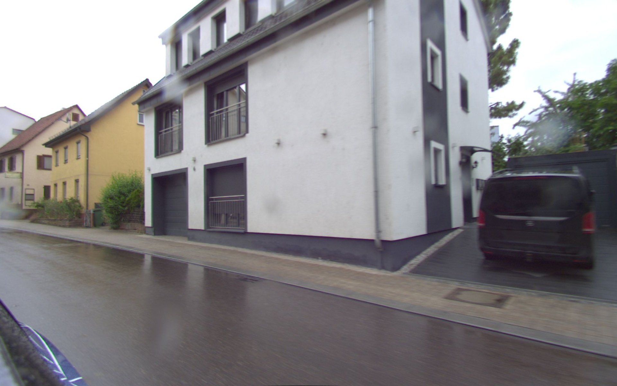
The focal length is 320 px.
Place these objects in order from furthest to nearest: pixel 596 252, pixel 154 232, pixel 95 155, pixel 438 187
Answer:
pixel 95 155, pixel 154 232, pixel 438 187, pixel 596 252

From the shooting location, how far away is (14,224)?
2341 cm

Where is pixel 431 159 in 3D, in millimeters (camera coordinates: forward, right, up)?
(8283, 3303, 805)

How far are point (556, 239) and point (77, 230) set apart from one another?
20724 millimetres

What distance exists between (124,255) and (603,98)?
22.3 meters

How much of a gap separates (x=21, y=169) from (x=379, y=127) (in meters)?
33.2

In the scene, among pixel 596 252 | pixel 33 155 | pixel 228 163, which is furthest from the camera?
pixel 33 155

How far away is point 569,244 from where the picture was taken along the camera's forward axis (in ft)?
18.1

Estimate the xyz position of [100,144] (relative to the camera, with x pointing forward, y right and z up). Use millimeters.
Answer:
(20538, -13036, 2922)

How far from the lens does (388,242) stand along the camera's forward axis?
6.61 m

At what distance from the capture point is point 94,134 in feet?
66.7

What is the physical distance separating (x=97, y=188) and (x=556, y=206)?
2277 cm

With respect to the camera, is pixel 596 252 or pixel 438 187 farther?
pixel 438 187

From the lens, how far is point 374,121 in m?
6.77

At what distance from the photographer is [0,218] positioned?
2705 cm

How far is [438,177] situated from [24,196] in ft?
108

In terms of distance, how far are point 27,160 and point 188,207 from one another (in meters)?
25.2

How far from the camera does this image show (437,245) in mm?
8342

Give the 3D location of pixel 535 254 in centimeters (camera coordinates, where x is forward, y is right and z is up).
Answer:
(581, 420, -111)

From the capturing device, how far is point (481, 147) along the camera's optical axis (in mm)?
12402

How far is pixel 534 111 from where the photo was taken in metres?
17.7

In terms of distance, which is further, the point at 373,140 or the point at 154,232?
the point at 154,232

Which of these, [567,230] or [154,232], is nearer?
[567,230]
